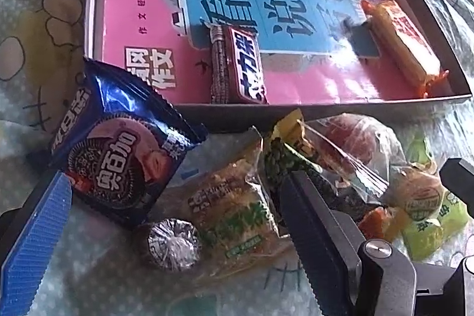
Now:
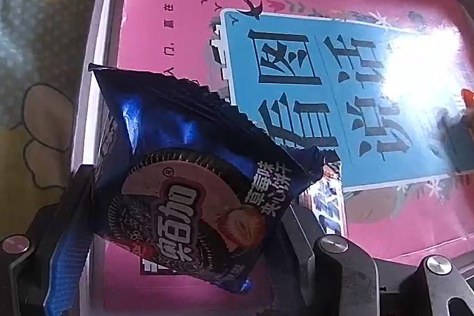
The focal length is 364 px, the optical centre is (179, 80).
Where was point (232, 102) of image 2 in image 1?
out of view
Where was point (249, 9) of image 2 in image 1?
out of view
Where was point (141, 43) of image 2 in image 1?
out of view
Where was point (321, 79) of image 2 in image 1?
out of view
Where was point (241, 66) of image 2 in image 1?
out of view
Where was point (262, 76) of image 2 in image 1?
out of view
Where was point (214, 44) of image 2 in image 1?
out of view
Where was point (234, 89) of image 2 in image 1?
out of view
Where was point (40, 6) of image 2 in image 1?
out of view
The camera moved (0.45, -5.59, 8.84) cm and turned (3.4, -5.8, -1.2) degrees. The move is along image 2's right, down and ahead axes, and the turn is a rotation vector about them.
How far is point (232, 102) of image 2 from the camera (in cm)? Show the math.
Match in image 1: out of view, so can't triangulate
Depth by eye ≈ 17.7 cm
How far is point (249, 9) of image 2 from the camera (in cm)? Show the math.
Match in image 1: out of view, so can't triangulate
Depth by eye ≈ 21.8 cm
